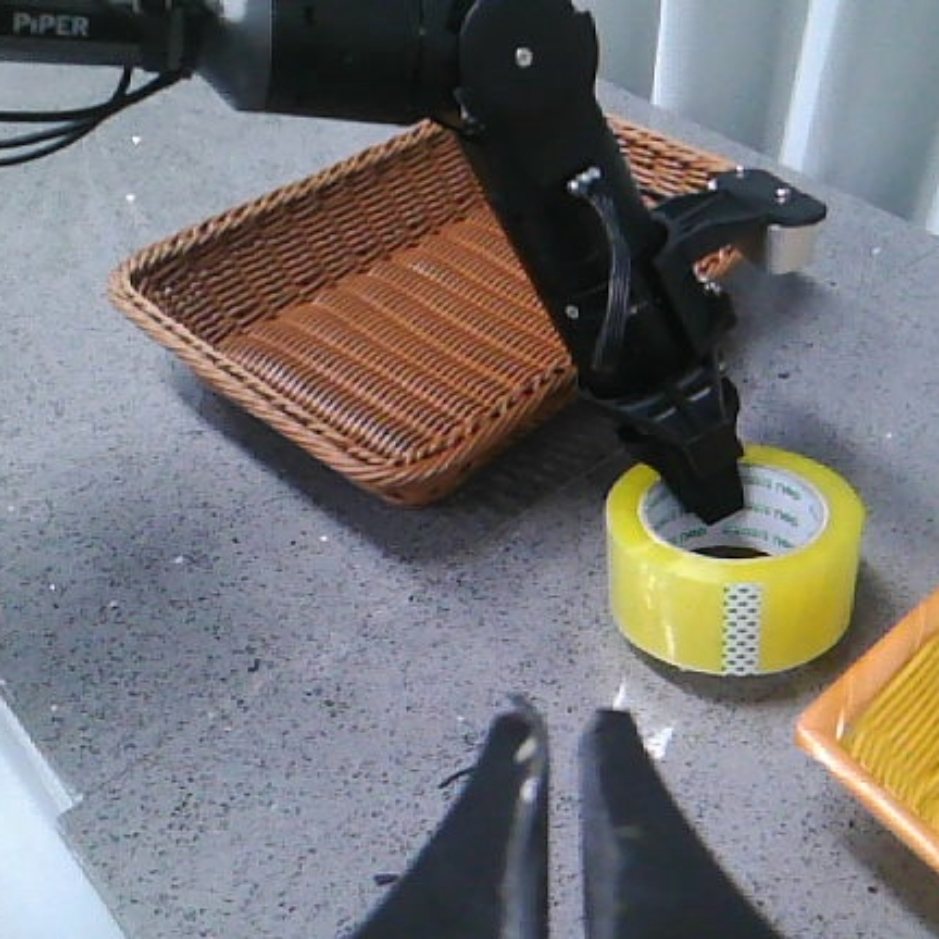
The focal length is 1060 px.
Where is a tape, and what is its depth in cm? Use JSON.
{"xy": [748, 592], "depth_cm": 41.7}
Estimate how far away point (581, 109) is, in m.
0.387
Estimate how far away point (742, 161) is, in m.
0.816
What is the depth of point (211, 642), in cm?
48.1
